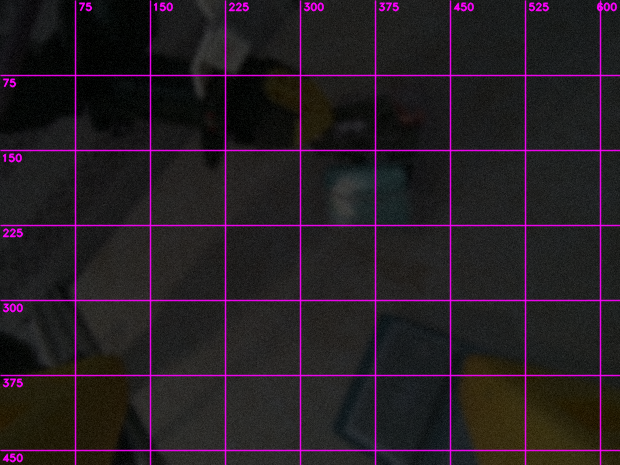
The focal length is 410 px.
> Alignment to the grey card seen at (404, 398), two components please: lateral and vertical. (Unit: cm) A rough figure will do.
8 centimeters right, 17 centimeters down
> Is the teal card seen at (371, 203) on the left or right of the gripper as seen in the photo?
right
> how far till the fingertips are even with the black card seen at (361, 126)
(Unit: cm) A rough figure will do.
27 centimeters
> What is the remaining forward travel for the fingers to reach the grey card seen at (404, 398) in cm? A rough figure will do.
14 centimeters
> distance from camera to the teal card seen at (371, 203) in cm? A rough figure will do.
39 centimeters
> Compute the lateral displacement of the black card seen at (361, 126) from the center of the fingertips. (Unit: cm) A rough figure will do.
6 centimeters right
